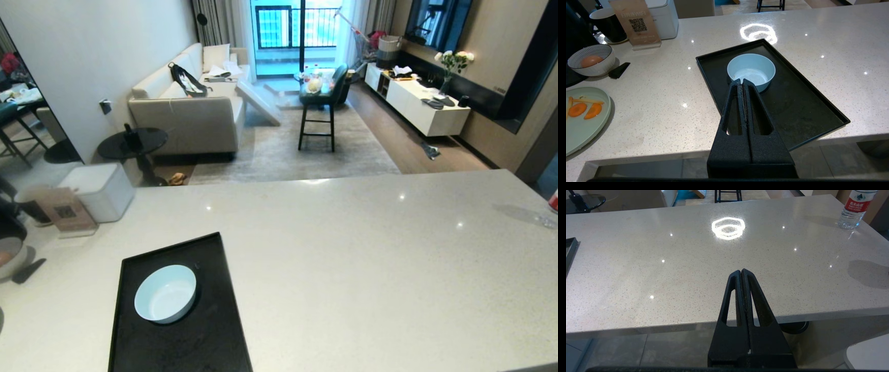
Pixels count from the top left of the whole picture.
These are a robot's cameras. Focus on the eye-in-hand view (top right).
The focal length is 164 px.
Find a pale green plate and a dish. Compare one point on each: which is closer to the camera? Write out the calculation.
Pale green plate: at (581, 121), depth ≈ 38.8 cm
Dish: at (751, 71), depth ≈ 47.0 cm
Depths: 38.8 < 47.0
Closer to the camera: pale green plate
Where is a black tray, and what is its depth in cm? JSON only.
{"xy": [800, 106], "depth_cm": 38.7}
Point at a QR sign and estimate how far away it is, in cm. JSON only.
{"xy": [638, 23], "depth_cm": 52.7}
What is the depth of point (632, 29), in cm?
53.8
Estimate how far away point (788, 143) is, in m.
0.33
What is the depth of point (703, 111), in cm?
39.6
